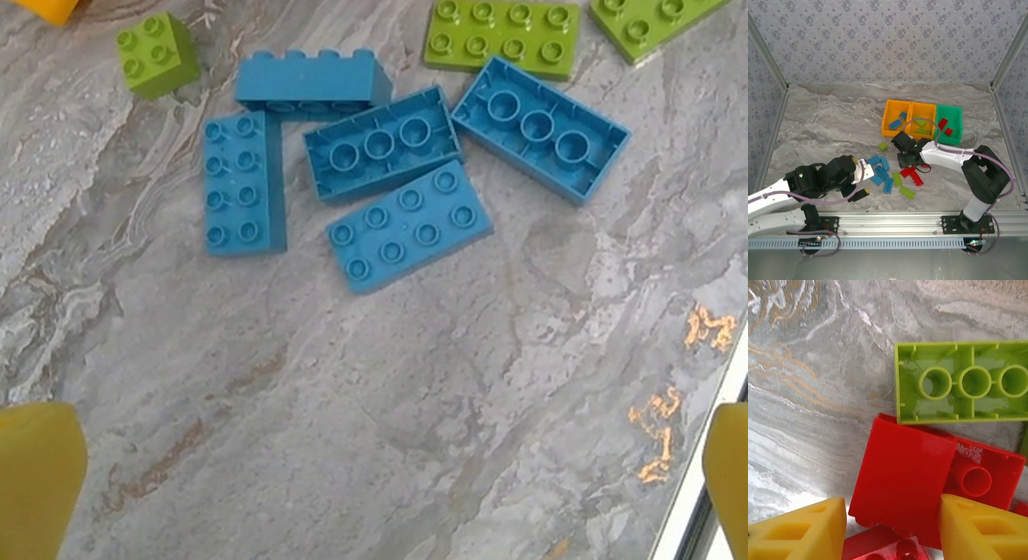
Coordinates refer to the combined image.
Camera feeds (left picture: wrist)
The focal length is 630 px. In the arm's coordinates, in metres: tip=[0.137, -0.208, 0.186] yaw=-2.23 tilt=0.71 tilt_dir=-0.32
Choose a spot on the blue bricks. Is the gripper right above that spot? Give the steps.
Blue bricks: at (381, 140)
Going straight down, the gripper lands at: (507, 379)
Error right in the picture ≈ -0.048 m
Error up in the picture ≈ 0.099 m
Picture right, in the arm's axes = (cos(yaw), sin(yaw)) = (cos(-2.23), sin(-2.23)) = (-0.612, -0.790)
Picture up, in the arm's axes = (-sin(yaw), cos(yaw)) = (0.790, -0.612)
Move = error right × picture right + error up × picture up = -0.048 × (-0.612, -0.790) + 0.099 × (0.790, -0.612) = (0.108, -0.023) m
Target = tip + move = (0.137, -0.208) + (0.108, -0.023) = (0.245, -0.231) m
Length of the move = √(0.108² + (-0.023)²) = 0.110 m
Lined up (within 0.02 m)? 0.110 ≥ 0.02, so no
